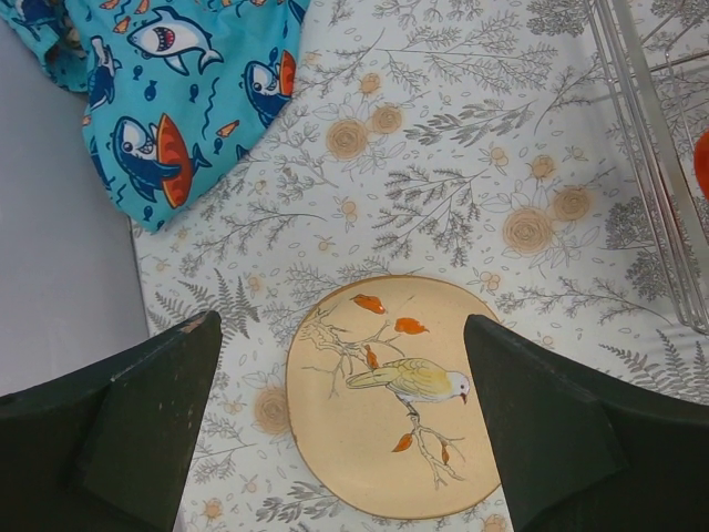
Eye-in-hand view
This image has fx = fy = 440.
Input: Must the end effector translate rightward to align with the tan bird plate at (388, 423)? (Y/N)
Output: Y
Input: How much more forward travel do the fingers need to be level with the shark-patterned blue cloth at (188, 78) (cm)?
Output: ~29.4cm
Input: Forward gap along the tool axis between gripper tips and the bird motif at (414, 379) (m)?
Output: ~0.085m
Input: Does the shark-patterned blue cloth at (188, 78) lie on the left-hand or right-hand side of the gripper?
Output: left
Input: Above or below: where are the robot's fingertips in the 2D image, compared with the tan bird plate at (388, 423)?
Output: above
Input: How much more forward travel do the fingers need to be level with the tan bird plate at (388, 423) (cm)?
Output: ~5.6cm
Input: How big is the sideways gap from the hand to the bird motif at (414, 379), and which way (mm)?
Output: right by 60mm
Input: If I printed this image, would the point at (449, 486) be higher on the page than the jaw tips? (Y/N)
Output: N
